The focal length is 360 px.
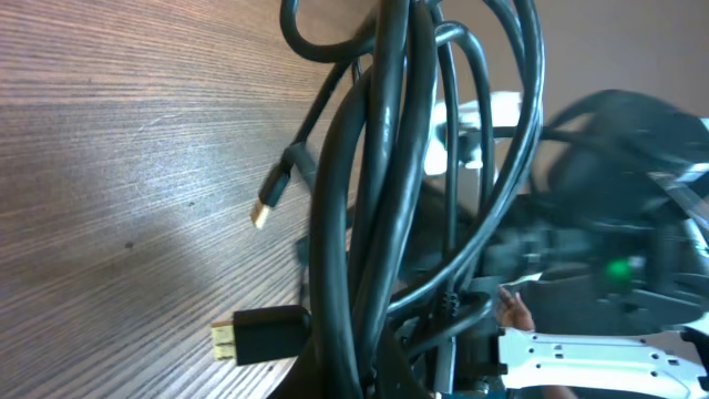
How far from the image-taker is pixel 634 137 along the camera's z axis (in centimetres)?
17.9

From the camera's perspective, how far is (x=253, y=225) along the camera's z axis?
0.29 metres

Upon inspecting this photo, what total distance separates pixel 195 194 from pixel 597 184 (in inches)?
9.68

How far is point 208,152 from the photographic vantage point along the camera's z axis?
0.26m

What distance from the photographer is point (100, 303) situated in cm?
18.0

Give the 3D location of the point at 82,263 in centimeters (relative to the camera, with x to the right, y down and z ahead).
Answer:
(-13.4, 3.1, 17.4)

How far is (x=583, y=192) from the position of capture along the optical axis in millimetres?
202

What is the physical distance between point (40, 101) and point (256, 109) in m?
0.16

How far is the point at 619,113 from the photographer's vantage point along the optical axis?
0.19 metres

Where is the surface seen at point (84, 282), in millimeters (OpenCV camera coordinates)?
(-133, 40, 175)

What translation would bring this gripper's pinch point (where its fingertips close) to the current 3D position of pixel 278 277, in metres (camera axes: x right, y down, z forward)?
(-0.067, 0.034, 0.222)

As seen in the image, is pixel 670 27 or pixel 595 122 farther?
pixel 670 27

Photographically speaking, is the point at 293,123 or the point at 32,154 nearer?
the point at 32,154

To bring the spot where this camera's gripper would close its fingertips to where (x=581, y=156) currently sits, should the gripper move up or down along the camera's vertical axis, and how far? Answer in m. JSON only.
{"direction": "up", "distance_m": 0.058}

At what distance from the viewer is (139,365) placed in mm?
195

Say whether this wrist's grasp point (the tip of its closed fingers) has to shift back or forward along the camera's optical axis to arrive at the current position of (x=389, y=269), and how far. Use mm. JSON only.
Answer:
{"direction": "back", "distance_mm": 29}

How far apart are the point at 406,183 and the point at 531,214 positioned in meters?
0.18

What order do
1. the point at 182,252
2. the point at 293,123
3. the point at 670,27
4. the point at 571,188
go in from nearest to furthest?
the point at 571,188
the point at 182,252
the point at 293,123
the point at 670,27

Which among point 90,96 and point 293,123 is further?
point 293,123

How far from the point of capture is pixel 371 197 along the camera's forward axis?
66 millimetres

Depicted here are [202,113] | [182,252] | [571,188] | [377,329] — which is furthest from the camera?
[202,113]

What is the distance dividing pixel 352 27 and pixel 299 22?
0.540 feet

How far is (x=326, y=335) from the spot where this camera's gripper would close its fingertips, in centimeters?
3.5

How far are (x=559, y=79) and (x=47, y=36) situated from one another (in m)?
0.89

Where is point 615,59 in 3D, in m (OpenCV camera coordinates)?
(0.556, -0.303, 0.760)

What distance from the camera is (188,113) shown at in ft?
0.80

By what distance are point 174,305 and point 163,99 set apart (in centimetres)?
12.9
